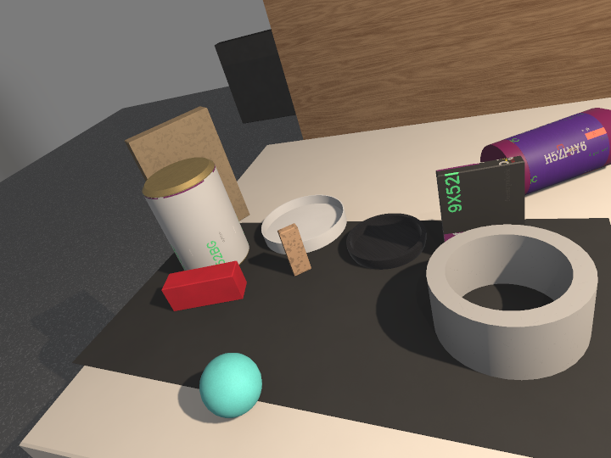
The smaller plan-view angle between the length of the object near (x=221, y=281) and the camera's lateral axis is 2°.
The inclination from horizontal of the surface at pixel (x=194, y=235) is 90°.
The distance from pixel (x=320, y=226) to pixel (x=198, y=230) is 133 millimeters.
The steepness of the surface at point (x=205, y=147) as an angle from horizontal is 90°.
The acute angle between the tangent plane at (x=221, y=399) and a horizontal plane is 63°.
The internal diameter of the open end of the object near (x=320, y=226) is 92 millimeters.
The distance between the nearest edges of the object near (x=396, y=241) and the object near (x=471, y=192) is 18 millimeters.
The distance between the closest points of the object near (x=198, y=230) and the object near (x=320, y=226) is 18 millimeters.
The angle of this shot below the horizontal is 32°.
